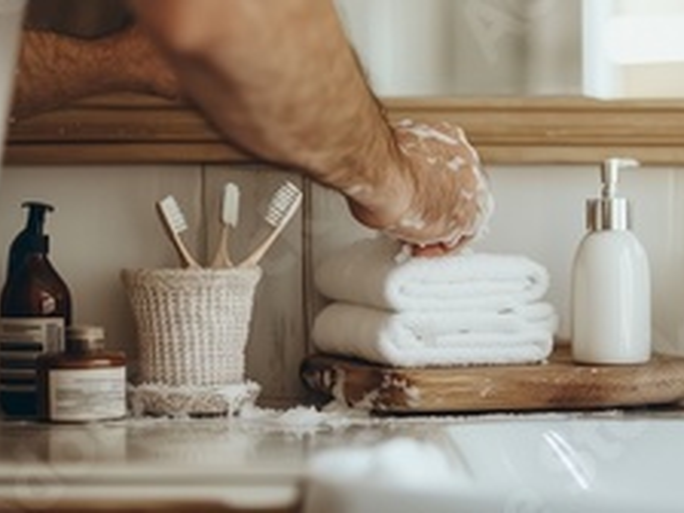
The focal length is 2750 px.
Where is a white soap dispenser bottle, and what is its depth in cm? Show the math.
Location: (612, 282)
Edge pixels: (612, 160), (612, 364)
Apparent span = 364 − 160 = 204 px
Physical span ≈ 18.0 cm
Depth = focal length × physical span / apparent span = 2750 × 18.0 / 204 = 242.6 cm
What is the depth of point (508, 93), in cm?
254.6
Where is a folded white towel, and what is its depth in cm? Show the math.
Location: (438, 334)
Edge pixels: (312, 334), (554, 334)
Apparent span = 554 − 312 = 242 px
Physical span ≈ 20.9 cm
Depth = focal length × physical span / apparent span = 2750 × 20.9 / 242 = 237.5 cm
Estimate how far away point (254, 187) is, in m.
2.556
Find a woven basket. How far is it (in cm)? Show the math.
Location: (190, 322)
Edge pixels: (132, 316), (245, 331)
Apparent span = √((245 − 132)² + (331 − 316)²) = 114 px
Physical span ≈ 9.8 cm
Depth = focal length × physical span / apparent span = 2750 × 9.8 / 114 = 236.4 cm
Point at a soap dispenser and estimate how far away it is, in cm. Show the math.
Location: (29, 312)
Edge pixels: (19, 413), (41, 203)
Apparent span = √((41 − 19)² + (413 − 203)²) = 211 px
Physical span ≈ 18.5 cm
Depth = focal length × physical span / apparent span = 2750 × 18.5 / 211 = 241.1 cm
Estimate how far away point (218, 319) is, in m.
2.380
